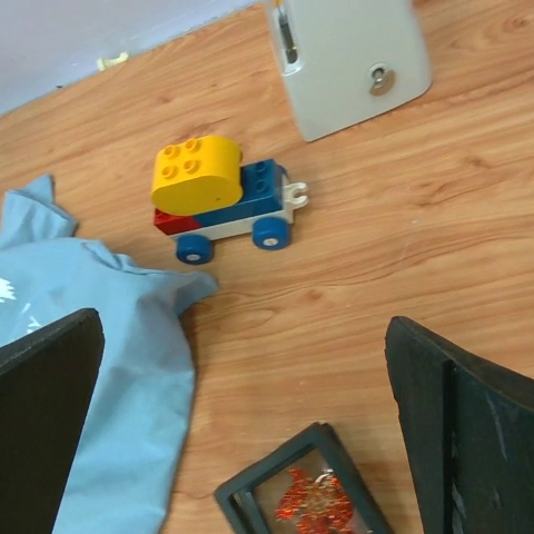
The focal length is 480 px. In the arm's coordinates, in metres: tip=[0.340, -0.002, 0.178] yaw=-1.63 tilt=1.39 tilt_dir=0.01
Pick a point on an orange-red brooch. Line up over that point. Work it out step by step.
Orange-red brooch: pixel (312, 504)
Spot straight below the gripper: (359, 415)
Gap right in the picture ~ -0.026 m
Gap up in the picture ~ -0.047 m
Picture right, in the arm's axes = (cos(yaw), sin(yaw)) = (cos(-1.63), sin(-1.63)) = (-0.059, -0.998)
Picture up, in the arm's axes = (-sin(yaw), cos(yaw)) = (0.998, -0.059)
Move = gap right * picture right + gap up * picture up = -0.026 * (-0.059, -0.998) + (-0.047) * (0.998, -0.059) = (-0.045, 0.029) m
Target = tip + move = (0.340, -0.002) + (-0.045, 0.029) = (0.295, 0.027) m
Length of the move = sqrt((-0.045)**2 + 0.029**2) = 0.054 m
Lined up already (within 0.02 m)? 0.054 >= 0.02, so no
